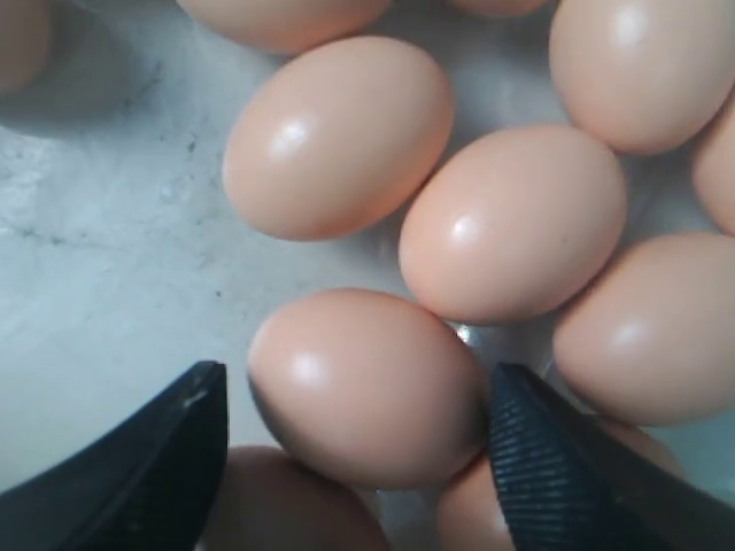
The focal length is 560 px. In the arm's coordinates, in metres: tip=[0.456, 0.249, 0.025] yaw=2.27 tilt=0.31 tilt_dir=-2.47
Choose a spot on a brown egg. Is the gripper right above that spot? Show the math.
Brown egg: pixel (369, 389)
Spot straight below the gripper: (362, 401)
Gap right in the picture ~ 0.000 m
Gap up in the picture ~ 0.005 m
Picture right, in the arm's axes = (cos(yaw), sin(yaw)) = (cos(2.27), sin(2.27)) = (-0.644, 0.765)
Picture up, in the arm's axes = (-sin(yaw), cos(yaw)) = (-0.765, -0.644)
Move = gap right * picture right + gap up * picture up = 0.000 * (-0.644, 0.765) + 0.005 * (-0.765, -0.644) = (-0.004, -0.003) m
Goal = tip + move = (0.456, 0.249) + (-0.004, -0.003) = (0.452, 0.246) m
Distance to move = sqrt((-0.004)**2 + (-0.003)**2) = 0.005 m
Lined up (within 0.02 m)? 0.005 < 0.02, so yes
